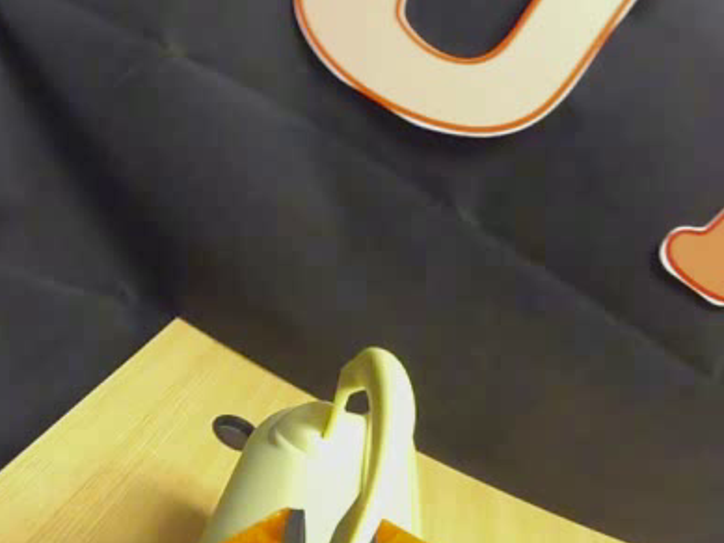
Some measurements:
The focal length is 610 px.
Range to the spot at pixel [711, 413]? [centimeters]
About 66.4 centimetres

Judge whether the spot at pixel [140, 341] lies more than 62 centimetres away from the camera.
Yes

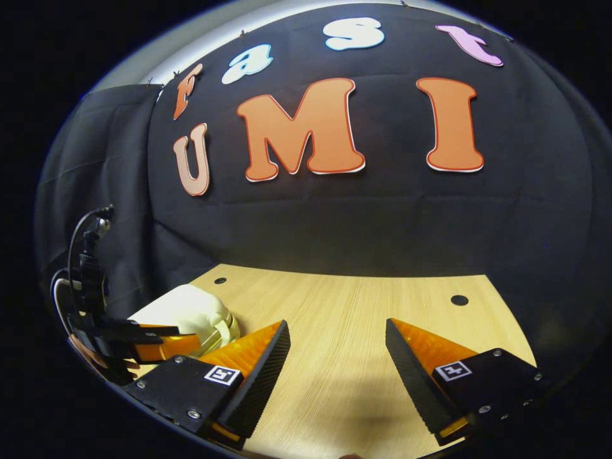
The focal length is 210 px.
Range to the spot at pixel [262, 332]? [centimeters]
About 12.6 centimetres

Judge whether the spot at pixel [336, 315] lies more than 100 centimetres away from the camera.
No

